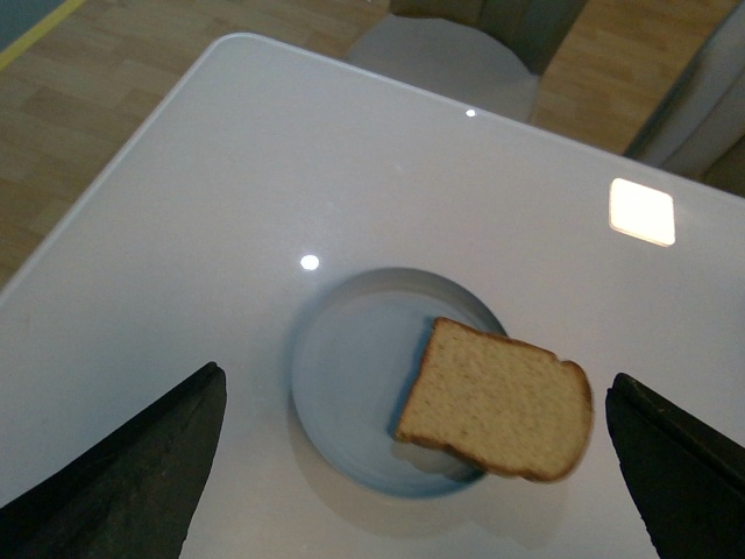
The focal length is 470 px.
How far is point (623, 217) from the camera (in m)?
0.577
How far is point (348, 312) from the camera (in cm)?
43.8
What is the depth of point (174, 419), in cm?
7.9
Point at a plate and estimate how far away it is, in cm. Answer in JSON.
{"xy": [343, 386], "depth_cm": 39.9}
